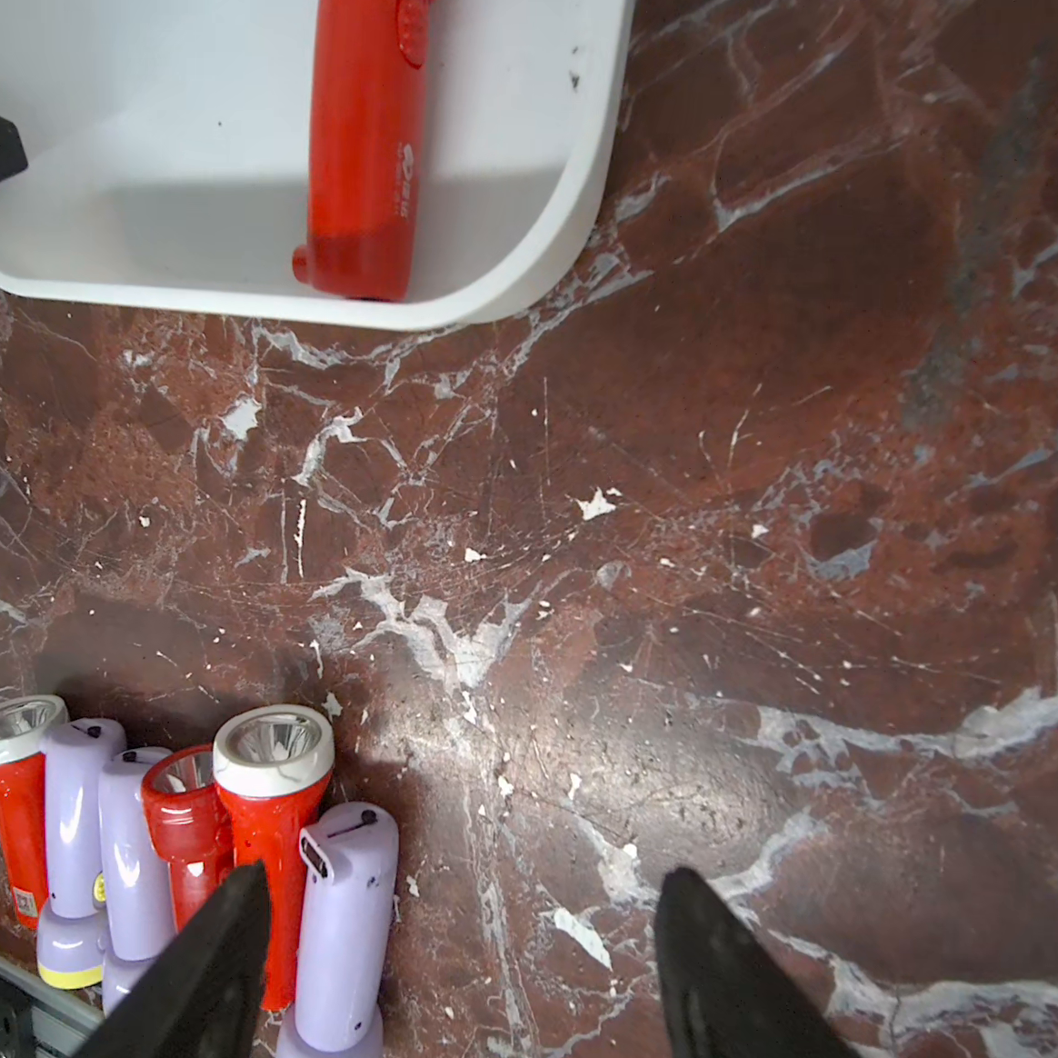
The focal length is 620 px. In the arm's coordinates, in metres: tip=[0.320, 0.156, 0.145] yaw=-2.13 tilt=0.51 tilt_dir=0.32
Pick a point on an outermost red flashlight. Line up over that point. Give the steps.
Outermost red flashlight: pixel (1, 733)
Going straight down, the gripper lands at: (612, 640)
Error right in the picture ≈ -0.304 m
Error up in the picture ≈ -0.077 m
Picture right, in the arm's axes = (cos(yaw), sin(yaw)) = (cos(-2.13), sin(-2.13)) = (-0.531, -0.848)
Picture up, in the arm's axes = (-sin(yaw), cos(yaw)) = (0.848, -0.531)
Move = error right · picture right + error up · picture up = -0.304 · (-0.531, -0.848) + (-0.077) · (0.848, -0.531) = (0.096, 0.299) m
Goal = tip + move = (0.320, 0.156) + (0.096, 0.299) = (0.416, 0.455) m
Distance to move = √(0.096² + 0.299²) = 0.314 m
Lined up already (within 0.02 m)? 0.314 ≥ 0.02, so no
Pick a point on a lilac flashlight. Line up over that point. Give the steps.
Lilac flashlight: pixel (328, 1044)
Going straight down, the gripper lands at: (612, 640)
Error right in the picture ≈ -0.104 m
Error up in the picture ≈ -0.166 m
Picture right, in the arm's axes = (cos(yaw), sin(yaw)) = (cos(-2.13), sin(-2.13)) = (-0.531, -0.848)
Picture up, in the arm's axes = (-sin(yaw), cos(yaw)) = (0.848, -0.531)
Move = error right · picture right + error up · picture up = -0.104 · (-0.531, -0.848) + (-0.166) · (0.848, -0.531) = (-0.086, 0.176) m
Goal = tip + move = (0.320, 0.156) + (-0.086, 0.176) = (0.234, 0.332) m
Distance to move = √((-0.086)² + 0.176²) = 0.196 m
Lined up already (within 0.02 m)? 0.196 ≥ 0.02, so no
